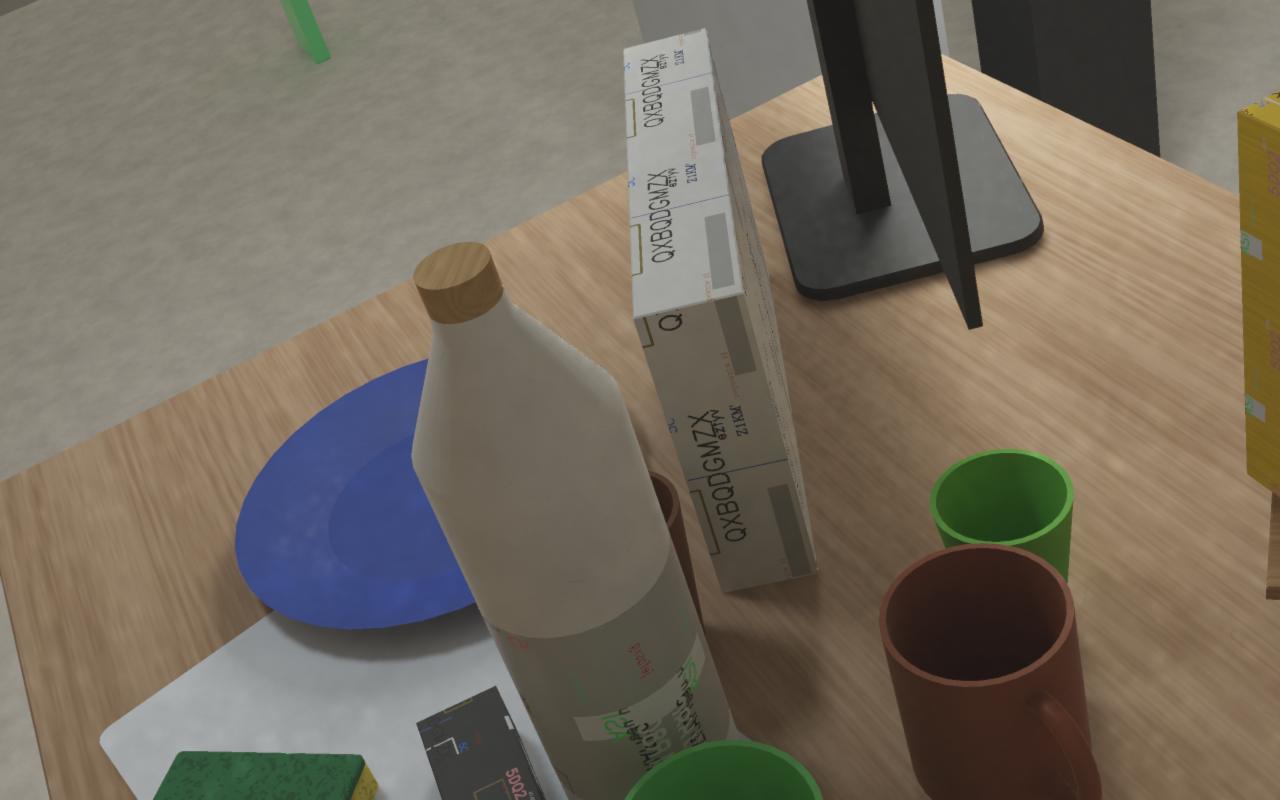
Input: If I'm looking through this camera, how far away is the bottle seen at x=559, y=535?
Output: about 0.594 meters
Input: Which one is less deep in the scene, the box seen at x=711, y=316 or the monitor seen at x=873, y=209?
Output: the box
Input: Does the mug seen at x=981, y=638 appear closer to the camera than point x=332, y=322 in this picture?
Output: yes
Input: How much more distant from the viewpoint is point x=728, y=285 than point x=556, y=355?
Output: about 0.141 meters
